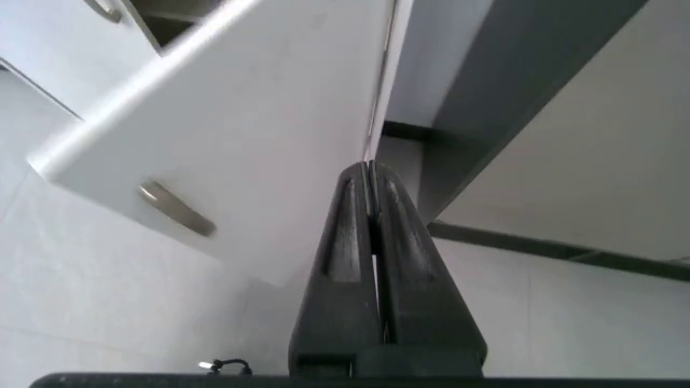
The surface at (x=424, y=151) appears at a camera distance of 110.8 centimetres.
